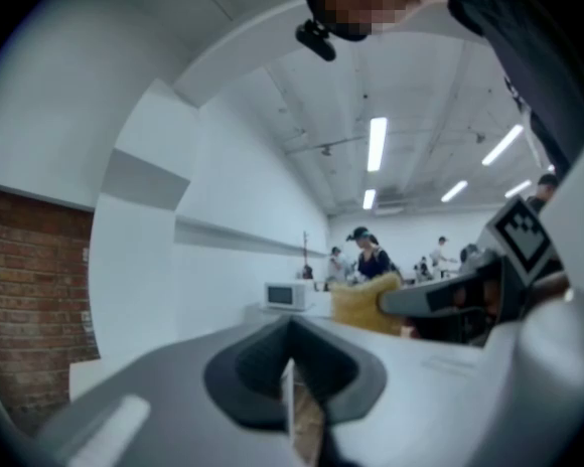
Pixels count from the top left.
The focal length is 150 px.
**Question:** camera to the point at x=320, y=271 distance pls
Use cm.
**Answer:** approximately 424.5 cm

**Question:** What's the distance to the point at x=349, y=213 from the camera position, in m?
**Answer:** approximately 5.584 m

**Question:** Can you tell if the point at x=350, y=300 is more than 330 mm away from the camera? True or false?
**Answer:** false

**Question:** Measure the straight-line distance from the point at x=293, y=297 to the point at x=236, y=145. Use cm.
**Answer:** approximately 151.2 cm

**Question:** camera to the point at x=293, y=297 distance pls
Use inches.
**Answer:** approximately 49.7 in

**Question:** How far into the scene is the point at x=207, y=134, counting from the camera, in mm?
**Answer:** approximately 973 mm

